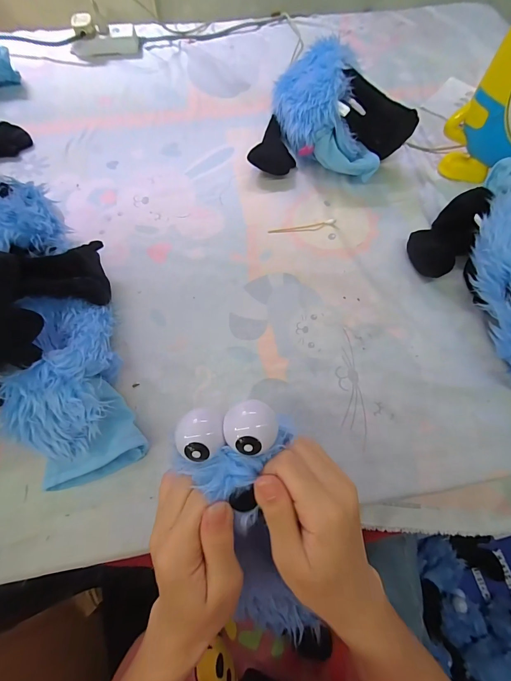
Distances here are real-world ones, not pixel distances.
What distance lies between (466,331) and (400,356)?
8.8cm

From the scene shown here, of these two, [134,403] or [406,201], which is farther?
[406,201]

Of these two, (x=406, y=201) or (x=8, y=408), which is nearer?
(x=8, y=408)

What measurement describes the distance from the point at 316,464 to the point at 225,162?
480 millimetres

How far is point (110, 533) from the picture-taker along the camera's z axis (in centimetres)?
28.5

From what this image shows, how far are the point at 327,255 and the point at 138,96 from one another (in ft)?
1.58

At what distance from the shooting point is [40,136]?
52.6 cm

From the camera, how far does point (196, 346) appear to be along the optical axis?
0.37 m

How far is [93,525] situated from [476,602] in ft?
3.51

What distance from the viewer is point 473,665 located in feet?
2.50

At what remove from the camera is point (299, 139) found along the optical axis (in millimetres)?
440

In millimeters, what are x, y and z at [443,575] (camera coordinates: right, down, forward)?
(505, 632, 847)

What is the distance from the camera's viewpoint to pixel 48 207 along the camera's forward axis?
0.38 m

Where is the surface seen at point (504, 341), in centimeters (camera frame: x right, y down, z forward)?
(26.8, 0.1, 33.9)

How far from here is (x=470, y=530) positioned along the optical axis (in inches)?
14.86

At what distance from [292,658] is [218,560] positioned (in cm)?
26.7

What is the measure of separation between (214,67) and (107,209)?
399mm

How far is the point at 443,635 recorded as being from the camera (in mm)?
828

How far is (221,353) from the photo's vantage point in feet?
1.19

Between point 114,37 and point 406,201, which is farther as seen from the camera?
point 114,37

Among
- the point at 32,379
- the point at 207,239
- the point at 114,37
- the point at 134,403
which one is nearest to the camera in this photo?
the point at 32,379

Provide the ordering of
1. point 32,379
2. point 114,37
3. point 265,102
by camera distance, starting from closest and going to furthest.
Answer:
1. point 32,379
2. point 265,102
3. point 114,37

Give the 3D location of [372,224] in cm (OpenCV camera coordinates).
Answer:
(16.5, -16.4, 44.3)
